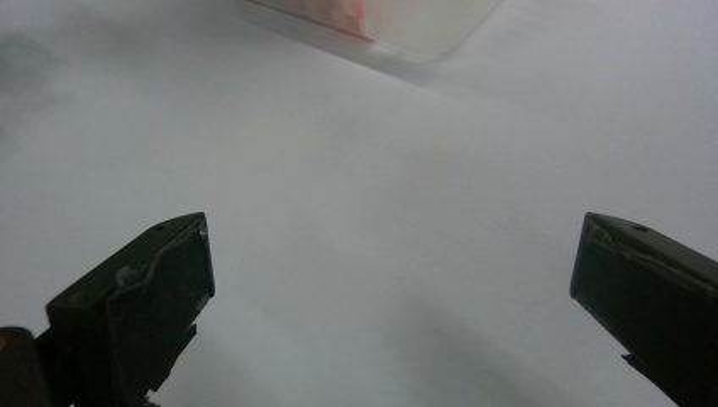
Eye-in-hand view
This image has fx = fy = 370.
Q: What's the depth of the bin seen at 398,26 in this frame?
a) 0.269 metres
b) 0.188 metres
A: a
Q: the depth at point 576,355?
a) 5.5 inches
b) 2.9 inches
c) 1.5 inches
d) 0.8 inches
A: a
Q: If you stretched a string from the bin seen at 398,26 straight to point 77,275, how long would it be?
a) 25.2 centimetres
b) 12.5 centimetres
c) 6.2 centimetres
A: a
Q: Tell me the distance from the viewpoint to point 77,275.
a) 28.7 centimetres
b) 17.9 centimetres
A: b
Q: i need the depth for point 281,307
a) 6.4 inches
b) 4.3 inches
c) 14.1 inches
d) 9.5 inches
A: a
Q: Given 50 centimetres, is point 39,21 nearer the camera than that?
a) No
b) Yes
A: b
